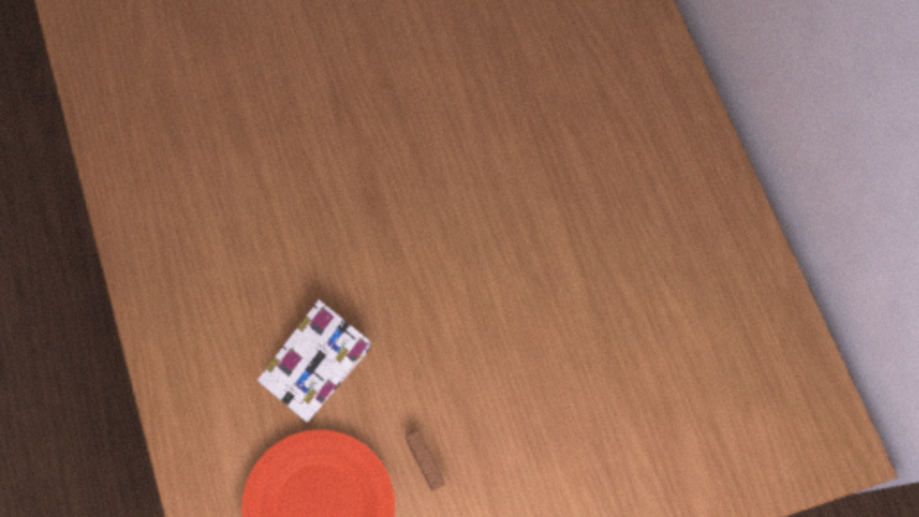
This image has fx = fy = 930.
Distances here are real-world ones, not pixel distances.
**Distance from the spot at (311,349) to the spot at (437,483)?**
8.1 inches

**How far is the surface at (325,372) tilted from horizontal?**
17 deg

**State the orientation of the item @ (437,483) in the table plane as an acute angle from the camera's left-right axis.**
62 deg

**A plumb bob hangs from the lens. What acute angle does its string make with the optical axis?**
20 deg

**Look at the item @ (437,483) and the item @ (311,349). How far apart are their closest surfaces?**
3.8 inches

